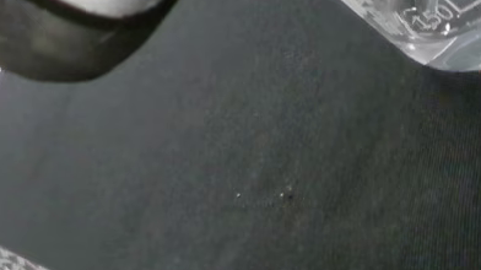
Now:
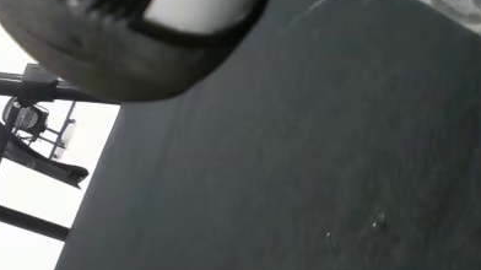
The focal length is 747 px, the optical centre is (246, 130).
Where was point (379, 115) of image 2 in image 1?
[298, 95]
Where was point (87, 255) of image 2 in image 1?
out of view
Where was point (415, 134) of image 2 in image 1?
[328, 120]
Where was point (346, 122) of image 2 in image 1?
[266, 94]
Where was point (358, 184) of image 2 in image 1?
[271, 155]
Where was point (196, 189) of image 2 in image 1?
[110, 125]
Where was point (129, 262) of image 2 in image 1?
[31, 183]
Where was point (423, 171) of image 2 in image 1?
[331, 155]
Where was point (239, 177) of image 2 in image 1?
[156, 123]
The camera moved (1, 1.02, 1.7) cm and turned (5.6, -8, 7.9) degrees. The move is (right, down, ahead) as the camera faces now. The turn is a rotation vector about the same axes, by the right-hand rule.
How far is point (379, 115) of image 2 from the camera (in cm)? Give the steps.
Match in image 1: (298, 95)
Lens distortion: small
Corrected for the turn = (298, 95) rotated by (-5.6, 8, -7.9) degrees = (404, 154)
Parallax in y = 154 − 115 = 39 px
Pixels from centre = 154 − 130 = 24 px
Depth = (focal length × move down − pixels from centre × move ahead) / parallax = (747 × 1.02 − 24 × 1.7) / 39 = (761.94 − 40.8) / 39 = 721.14 / 39 = 18.5 cm
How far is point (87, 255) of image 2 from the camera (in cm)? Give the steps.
Match in image 1: out of view, so can't triangulate
Depth by eye ≈ 48.5 cm
